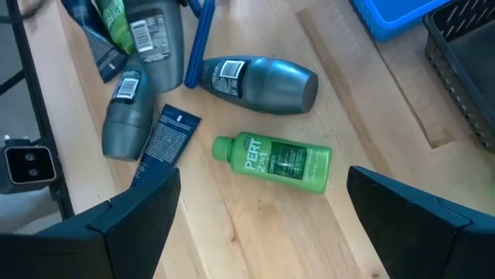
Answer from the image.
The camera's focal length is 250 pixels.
Prompt: What's the left-right and up-down distance between where the gripper is pointing and the grey oval bottle, in inches?
Response: 0 in left, 1 in up.

Prompt: In the photo, does the green bottle labelled PERT appear to the left of the hand?
Response: No.

Prompt: Depth reading at the green bottle labelled PERT, in inches?
Response: Roughly 8 in.

